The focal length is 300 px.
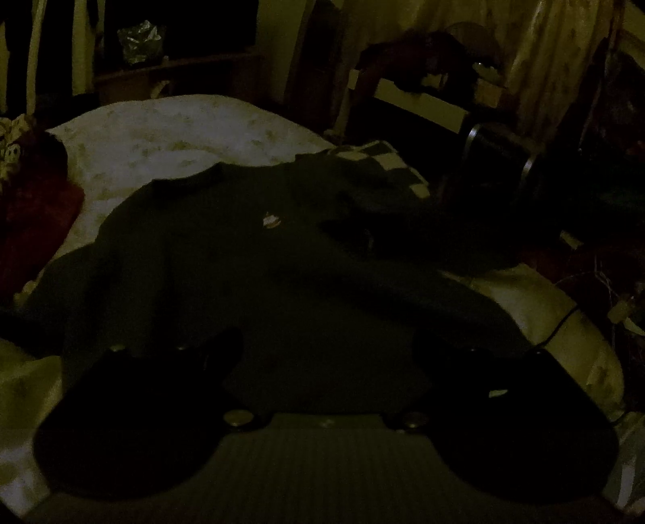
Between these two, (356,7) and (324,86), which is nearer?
(356,7)

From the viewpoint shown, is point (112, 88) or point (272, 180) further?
point (112, 88)

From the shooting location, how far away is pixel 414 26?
1.215 metres

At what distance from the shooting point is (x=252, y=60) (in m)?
1.653

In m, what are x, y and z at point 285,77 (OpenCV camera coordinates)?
(-0.329, -1.310, 1.860)

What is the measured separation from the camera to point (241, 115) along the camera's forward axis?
747 mm

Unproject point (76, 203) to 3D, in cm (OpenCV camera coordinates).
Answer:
(-50.2, -11.0, 42.2)

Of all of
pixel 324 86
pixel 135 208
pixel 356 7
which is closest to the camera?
pixel 135 208

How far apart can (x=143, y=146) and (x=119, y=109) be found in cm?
32.0

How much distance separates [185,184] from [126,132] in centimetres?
44.4

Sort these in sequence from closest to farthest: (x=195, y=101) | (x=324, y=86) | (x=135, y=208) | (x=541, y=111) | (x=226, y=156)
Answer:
(x=135, y=208)
(x=226, y=156)
(x=195, y=101)
(x=541, y=111)
(x=324, y=86)

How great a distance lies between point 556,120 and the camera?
40.43 inches

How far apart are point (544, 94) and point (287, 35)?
1706mm

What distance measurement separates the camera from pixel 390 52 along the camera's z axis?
101.9 centimetres

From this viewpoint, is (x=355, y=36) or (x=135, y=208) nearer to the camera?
(x=135, y=208)

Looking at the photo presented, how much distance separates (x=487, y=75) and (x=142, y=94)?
5.815ft

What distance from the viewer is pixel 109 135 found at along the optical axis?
2.000 feet

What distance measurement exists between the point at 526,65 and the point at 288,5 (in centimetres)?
162.6

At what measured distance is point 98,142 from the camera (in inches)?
23.07

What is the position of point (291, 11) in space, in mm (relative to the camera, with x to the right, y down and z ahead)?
(-282, -1756, 1562)

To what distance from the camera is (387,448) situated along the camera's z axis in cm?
5.2

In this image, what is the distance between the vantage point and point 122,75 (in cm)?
108.9

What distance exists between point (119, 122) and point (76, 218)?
43.1 cm
